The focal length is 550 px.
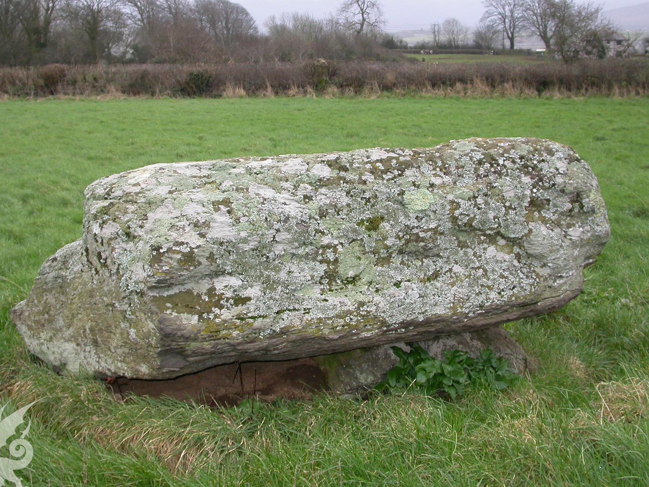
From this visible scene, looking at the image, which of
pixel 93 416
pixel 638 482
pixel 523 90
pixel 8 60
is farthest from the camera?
pixel 8 60

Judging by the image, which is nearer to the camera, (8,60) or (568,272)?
(568,272)

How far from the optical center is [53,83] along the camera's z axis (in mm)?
25527

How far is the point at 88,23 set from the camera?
4293 centimetres

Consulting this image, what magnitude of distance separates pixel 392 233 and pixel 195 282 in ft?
4.01

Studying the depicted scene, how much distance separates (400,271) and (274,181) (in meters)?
0.97

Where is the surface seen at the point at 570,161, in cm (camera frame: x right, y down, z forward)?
(168, -56, 378)

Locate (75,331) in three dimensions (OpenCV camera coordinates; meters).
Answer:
(-1.55, 0.55, 3.39)

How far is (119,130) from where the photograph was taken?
15.3 metres

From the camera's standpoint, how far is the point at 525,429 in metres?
2.80

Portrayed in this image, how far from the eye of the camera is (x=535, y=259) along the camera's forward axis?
11.7 feet

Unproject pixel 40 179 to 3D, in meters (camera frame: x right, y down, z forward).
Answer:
(-5.13, -1.16, 9.79)

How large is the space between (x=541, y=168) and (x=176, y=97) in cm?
2361

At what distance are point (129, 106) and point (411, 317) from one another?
774 inches

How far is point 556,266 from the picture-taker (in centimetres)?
356

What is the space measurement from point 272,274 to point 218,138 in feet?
37.3

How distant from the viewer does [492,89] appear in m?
23.2

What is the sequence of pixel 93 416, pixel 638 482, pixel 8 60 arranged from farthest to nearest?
pixel 8 60 → pixel 93 416 → pixel 638 482

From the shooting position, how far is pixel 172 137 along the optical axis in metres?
14.1

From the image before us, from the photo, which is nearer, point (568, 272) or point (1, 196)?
point (568, 272)

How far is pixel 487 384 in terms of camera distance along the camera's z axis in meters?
3.48

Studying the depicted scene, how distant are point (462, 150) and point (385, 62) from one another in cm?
2784

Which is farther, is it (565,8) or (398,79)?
(565,8)
